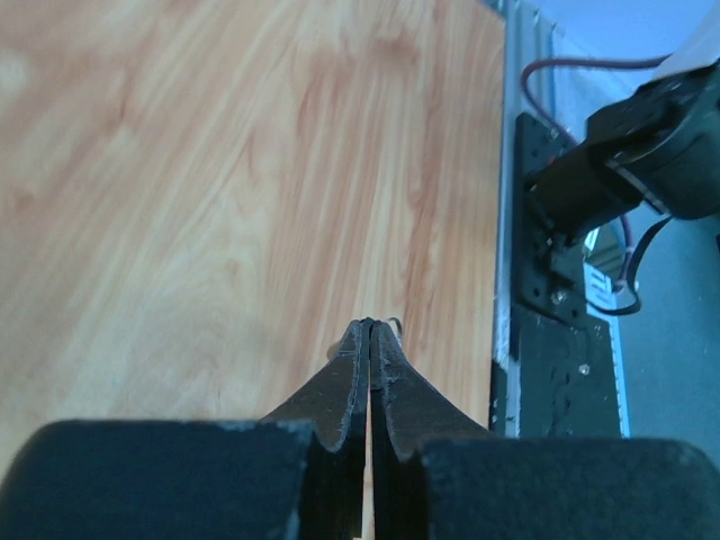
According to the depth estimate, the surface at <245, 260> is 9.7 inches from the camera.
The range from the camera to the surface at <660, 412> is 14.7 inches.
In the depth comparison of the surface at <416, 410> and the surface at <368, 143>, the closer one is the surface at <416, 410>.
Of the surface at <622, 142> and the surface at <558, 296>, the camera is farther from the surface at <558, 296>.
